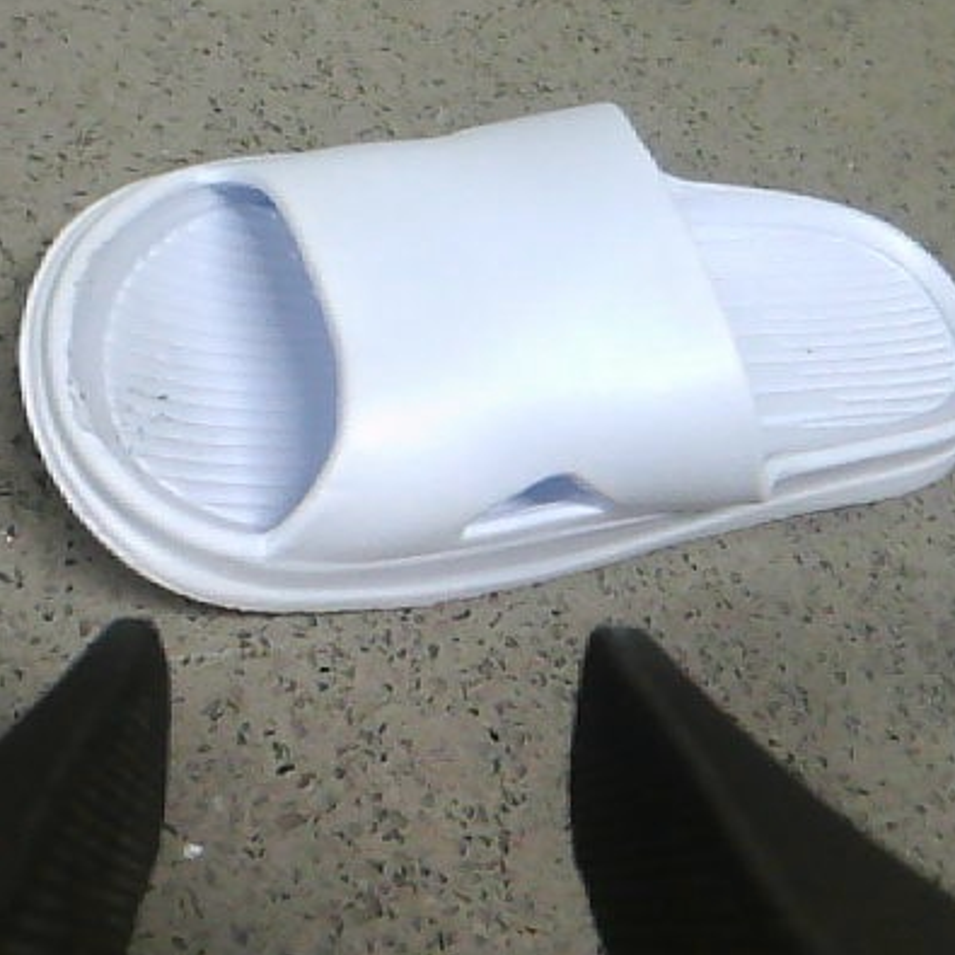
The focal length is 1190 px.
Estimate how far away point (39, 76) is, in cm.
26.3
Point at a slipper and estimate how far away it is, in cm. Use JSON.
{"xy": [492, 356], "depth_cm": 20.9}
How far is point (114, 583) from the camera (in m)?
0.213
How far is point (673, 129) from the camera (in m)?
0.345
